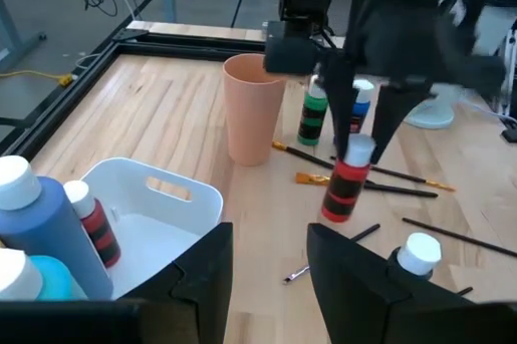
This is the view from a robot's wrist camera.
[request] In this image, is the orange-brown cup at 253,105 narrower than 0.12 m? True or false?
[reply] true
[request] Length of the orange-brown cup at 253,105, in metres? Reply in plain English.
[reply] I'd put the orange-brown cup at 253,105 at 0.144 m.
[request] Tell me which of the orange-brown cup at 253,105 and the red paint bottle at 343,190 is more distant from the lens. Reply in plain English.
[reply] The farther one is the orange-brown cup.
